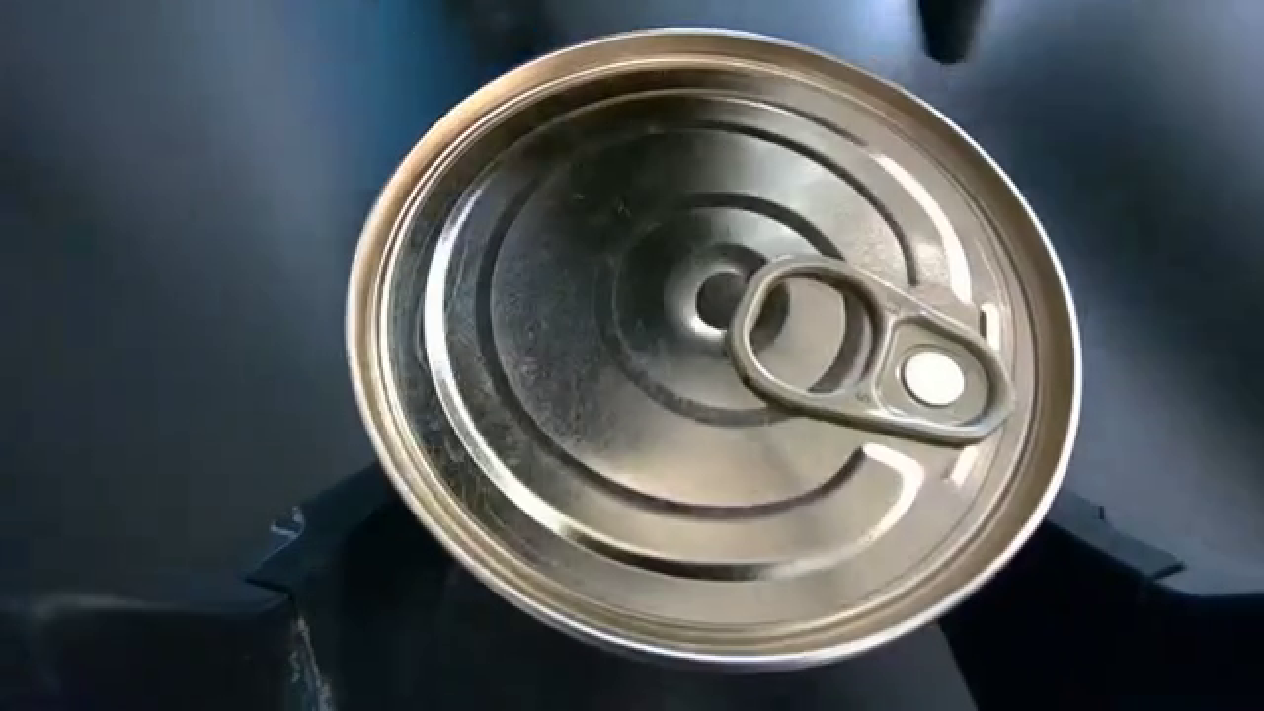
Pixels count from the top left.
1. narrower than 2.6 inches, the tin?
no
2. How far off is the tin from whoever took this picture? Answer in a sentence.
The tin sits about 3.4 inches away.
